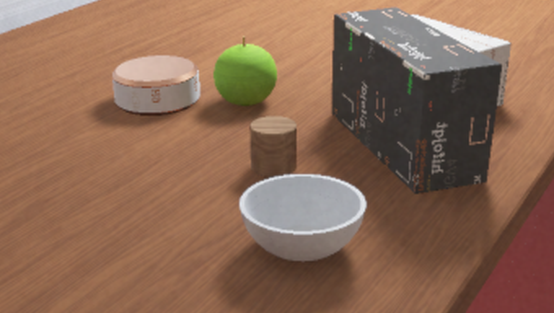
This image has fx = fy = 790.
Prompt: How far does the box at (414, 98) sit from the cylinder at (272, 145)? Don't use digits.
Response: Four inches

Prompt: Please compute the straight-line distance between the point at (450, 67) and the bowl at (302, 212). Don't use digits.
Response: Six inches

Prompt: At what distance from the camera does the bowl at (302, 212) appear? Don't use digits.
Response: Twenty-two inches

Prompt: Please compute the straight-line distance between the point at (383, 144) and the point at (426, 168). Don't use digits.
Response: Two inches

